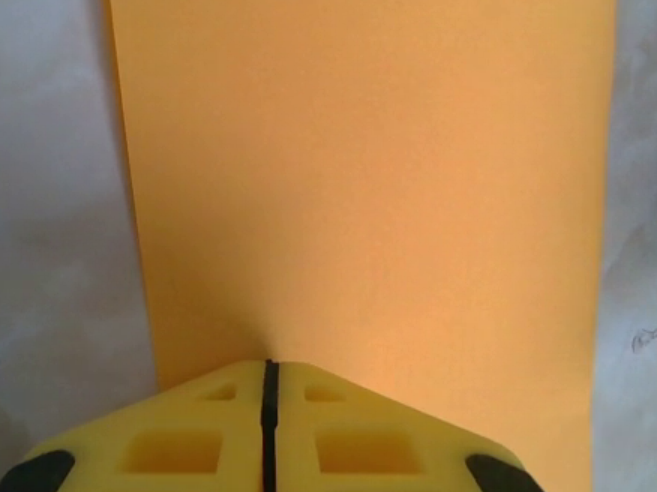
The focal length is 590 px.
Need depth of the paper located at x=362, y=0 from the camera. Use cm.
9.5 centimeters.
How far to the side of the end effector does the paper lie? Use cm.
Right: 1.5 centimeters.
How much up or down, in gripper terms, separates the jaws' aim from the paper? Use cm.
Up: 5.6 centimeters.
